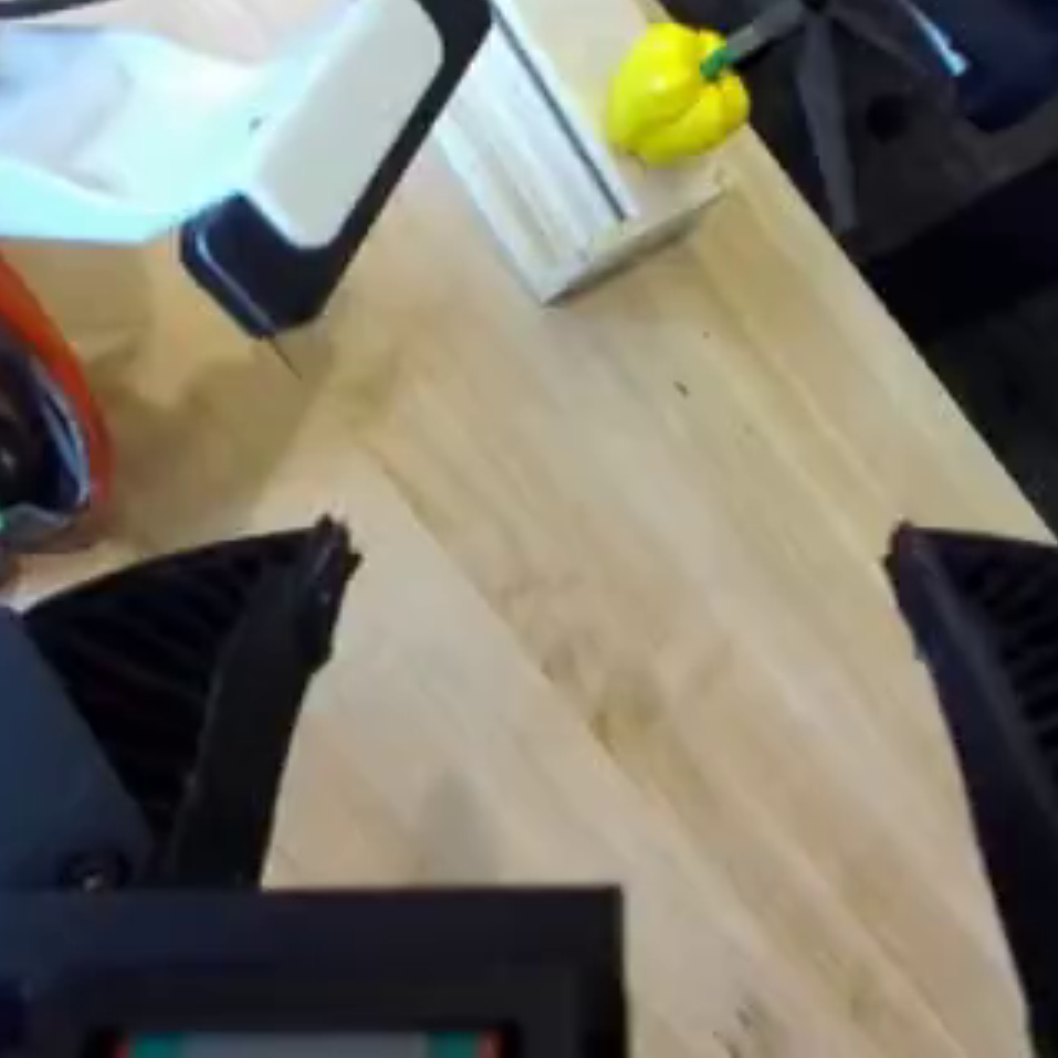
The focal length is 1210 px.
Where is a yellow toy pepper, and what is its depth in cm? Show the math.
Pixel: (678, 97)
Edge pixels: (609, 121), (727, 66)
Apparent size = sqrt((727 - 609)^2 + (121 - 66)^2) = 130 px
Physical size ≈ 5.8 cm
Depth = focal length * physical size / apparent size = 1210 * 5.8 / 130 = 54.0 cm
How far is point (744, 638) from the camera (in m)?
0.605
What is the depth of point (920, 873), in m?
0.620
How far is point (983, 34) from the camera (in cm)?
150.2
